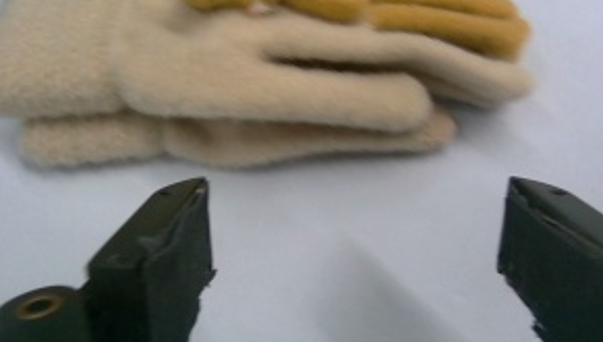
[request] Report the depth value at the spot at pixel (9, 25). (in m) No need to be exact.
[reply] 0.16 m
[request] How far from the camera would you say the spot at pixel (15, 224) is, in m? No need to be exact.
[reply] 0.16 m
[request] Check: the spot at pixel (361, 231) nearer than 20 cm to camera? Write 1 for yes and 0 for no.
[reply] 1
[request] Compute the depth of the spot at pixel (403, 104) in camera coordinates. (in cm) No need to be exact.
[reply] 15 cm
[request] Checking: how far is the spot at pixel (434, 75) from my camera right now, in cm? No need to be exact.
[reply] 16 cm
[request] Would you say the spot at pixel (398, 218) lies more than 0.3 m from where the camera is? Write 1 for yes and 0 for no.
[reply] 0
